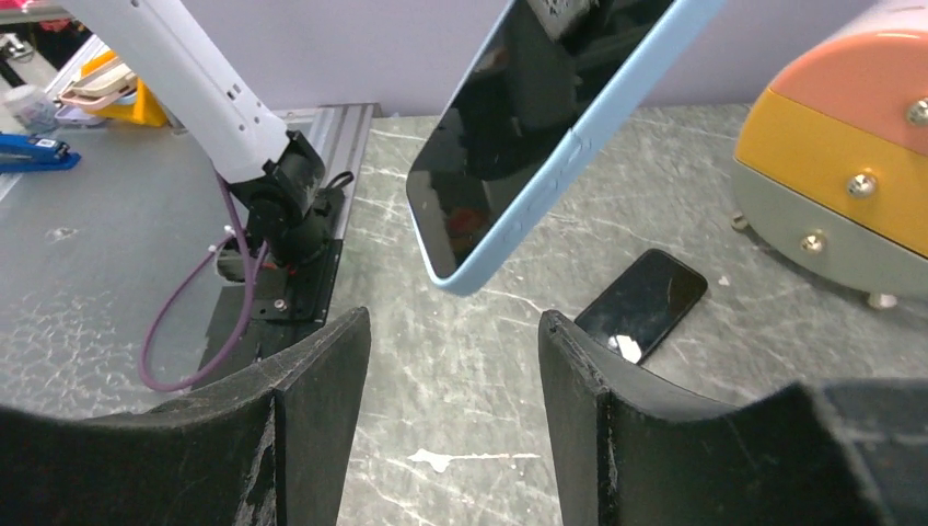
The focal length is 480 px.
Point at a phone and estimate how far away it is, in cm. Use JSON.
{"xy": [629, 318], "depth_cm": 48.2}
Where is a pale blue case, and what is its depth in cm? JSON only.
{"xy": [681, 24], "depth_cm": 11.3}
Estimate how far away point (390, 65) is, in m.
0.700
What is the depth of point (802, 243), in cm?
47.4
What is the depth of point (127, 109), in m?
0.718
